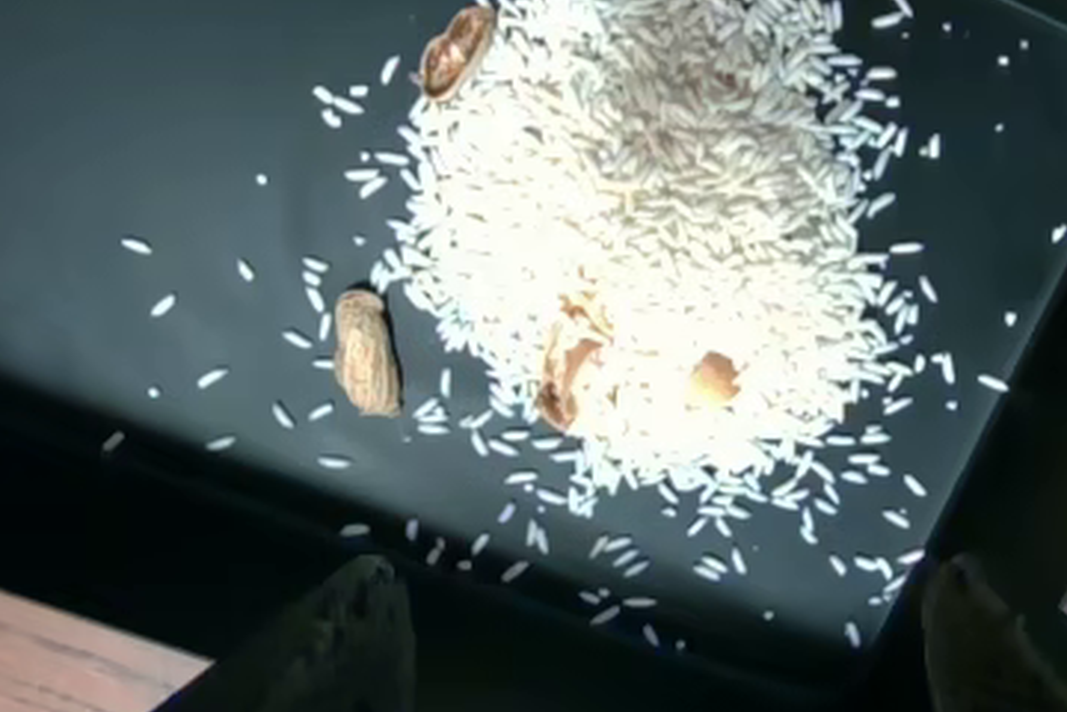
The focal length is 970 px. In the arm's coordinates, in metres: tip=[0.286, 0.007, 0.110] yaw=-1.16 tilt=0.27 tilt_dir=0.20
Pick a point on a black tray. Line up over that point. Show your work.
Black tray: at (170, 45)
Going straight down, the gripper lands at: (628, 325)
Offset right in the image ≈ -0.094 m
Offset up in the image ≈ 0.058 m
Image right, in the arm's axes = (cos(yaw), sin(yaw)) = (cos(-1.16), sin(-1.16)) = (0.399, -0.917)
Image up, in the arm's axes = (-sin(yaw), cos(yaw)) = (0.917, 0.399)
Move = offset right · image right + offset up · image up = -0.094 · (0.399, -0.917) + 0.058 · (0.917, 0.399) = (0.016, 0.109) m
New position = tip + move = (0.286, 0.007) + (0.016, 0.109) = (0.302, 0.116) m
Length of the move = √(0.016² + 0.109²) = 0.110 m
Lined up to begin with (within 0.02 m)? 0.110 ≥ 0.02, so no
